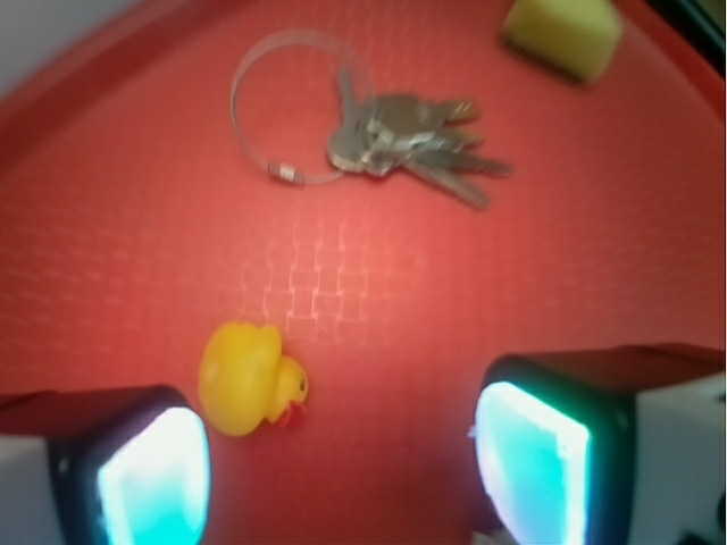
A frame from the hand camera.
The duck at x=248, y=378 has a depth from the camera of 4 in.
The picture puts the point at x=116, y=193 at a depth of 5 in.
The point at x=203, y=107 sits 5 in from the camera.
The distance from the camera to the point at x=659, y=60 exceeds that to the point at x=608, y=215 by 1 in.
Judging by eye, the point at x=224, y=116 is 5 in from the camera.
The scene depth at the point at x=365, y=457 is 5 in.
